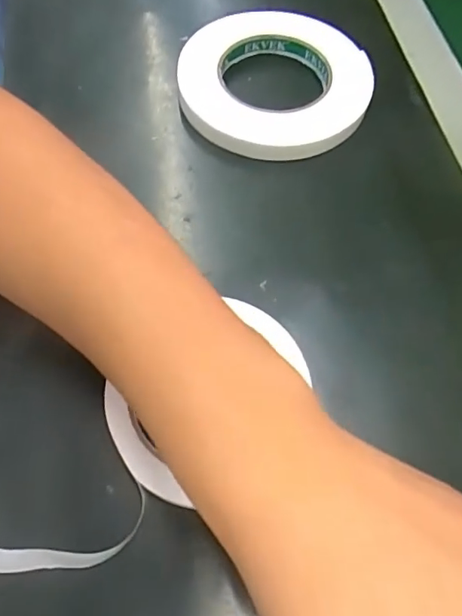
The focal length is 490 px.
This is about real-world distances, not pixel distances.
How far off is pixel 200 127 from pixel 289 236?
0.099 m

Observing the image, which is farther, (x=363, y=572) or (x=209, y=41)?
(x=209, y=41)

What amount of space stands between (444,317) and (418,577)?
179 millimetres

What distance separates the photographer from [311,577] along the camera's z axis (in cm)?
14.7

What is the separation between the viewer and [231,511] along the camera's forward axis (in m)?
0.159

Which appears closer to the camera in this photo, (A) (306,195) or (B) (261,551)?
(B) (261,551)

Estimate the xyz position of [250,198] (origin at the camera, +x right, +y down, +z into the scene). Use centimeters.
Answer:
(1.2, -7.1, 31.8)

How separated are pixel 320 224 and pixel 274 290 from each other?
0.188 ft

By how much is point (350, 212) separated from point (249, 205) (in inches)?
2.56

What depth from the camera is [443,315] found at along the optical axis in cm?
29.1

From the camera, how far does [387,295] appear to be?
0.980 ft

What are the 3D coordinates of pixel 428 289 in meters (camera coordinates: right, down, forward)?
(0.114, -0.012, 0.296)

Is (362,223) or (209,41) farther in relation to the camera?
(209,41)

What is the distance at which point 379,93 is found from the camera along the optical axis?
351 mm

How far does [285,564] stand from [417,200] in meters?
0.242

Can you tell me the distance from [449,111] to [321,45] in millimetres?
102

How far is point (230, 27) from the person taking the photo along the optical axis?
1.189 ft

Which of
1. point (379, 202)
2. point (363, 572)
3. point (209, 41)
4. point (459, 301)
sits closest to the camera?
point (363, 572)

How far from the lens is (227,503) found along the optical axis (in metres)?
0.160

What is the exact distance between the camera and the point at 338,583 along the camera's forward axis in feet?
0.473

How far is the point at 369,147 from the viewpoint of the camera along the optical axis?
0.336m

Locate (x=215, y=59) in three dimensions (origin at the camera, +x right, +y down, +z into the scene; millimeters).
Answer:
(-11, -179, 347)

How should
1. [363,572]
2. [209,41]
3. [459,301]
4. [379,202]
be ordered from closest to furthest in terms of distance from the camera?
1. [363,572]
2. [459,301]
3. [379,202]
4. [209,41]
